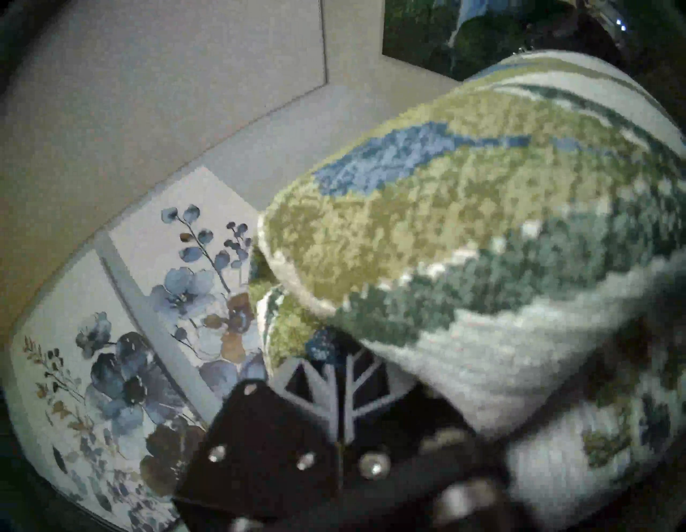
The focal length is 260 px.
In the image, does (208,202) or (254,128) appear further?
(254,128)

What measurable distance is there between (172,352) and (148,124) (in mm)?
1128

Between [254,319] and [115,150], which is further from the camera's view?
[115,150]

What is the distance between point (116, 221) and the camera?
48.93 inches

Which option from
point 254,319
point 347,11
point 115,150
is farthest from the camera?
point 347,11

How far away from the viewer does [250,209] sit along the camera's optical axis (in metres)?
1.219

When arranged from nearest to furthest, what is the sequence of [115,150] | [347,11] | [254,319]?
[254,319] → [115,150] → [347,11]

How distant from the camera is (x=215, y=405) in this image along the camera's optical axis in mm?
828

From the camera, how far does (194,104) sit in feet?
4.154

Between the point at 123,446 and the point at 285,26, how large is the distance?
2238 mm

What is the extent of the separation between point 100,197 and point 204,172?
1.841 feet

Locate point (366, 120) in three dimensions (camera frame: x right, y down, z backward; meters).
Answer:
(0.162, -0.956, -1.628)

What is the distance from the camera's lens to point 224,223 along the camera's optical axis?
3.859 feet

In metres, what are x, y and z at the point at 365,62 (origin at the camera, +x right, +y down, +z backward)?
(0.153, -1.336, -1.546)

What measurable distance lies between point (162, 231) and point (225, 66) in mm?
972

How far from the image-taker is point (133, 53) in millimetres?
870

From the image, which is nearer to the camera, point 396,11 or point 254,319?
point 254,319

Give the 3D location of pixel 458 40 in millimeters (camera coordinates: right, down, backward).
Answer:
(587, -1144, -1098)

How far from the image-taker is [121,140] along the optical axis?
1.072 m

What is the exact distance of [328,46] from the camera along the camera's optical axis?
1.626 meters

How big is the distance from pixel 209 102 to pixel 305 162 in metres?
0.653

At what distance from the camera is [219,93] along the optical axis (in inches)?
52.53

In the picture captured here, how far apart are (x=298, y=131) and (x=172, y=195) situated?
0.836 metres
